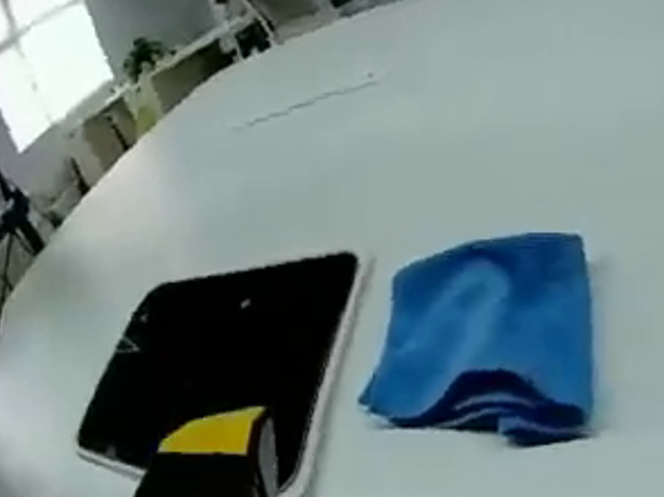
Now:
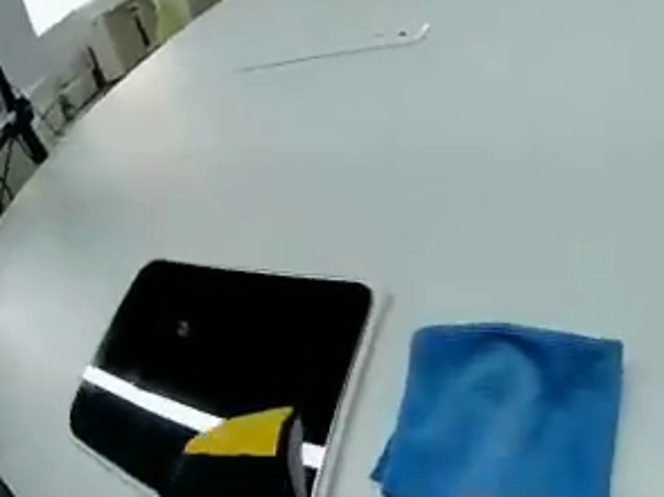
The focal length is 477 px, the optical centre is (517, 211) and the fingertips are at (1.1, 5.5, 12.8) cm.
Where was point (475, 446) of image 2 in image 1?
[456, 346]
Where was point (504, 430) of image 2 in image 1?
[482, 322]
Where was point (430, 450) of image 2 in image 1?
[413, 363]
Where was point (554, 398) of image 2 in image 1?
[526, 294]
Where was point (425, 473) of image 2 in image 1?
[410, 386]
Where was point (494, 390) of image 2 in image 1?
[470, 299]
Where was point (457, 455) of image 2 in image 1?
[439, 360]
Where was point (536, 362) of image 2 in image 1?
[506, 267]
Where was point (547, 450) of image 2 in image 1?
[523, 331]
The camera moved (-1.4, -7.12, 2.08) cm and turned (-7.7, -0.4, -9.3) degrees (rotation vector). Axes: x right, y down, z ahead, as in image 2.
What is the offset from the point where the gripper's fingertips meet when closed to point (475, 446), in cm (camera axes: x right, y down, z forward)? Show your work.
Match in image 1: (456, 346)
Lens distortion: too large to triangulate
Depth by eye ~ 17.9 cm
Right of the camera ~ -1.7 cm
Down from the camera ~ 9.7 cm
Offset = (right, down, depth) - fingertips = (-1.7, 9.7, 17.9) - (1.1, 5.5, 12.8) = (-2.8, 4.2, 5.1) cm
Between the fingers? no
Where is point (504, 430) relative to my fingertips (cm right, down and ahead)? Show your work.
Match in image 1: (482, 322)
Lens distortion: too large to triangulate
Depth by eye ~ 18.1 cm
Right of the camera ~ -0.5 cm
Down from the camera ~ 9.0 cm
Offset = (right, down, depth) - fingertips = (-0.5, 9.0, 18.1) - (1.1, 5.5, 12.8) = (-1.6, 3.5, 5.3) cm
Between the fingers? no
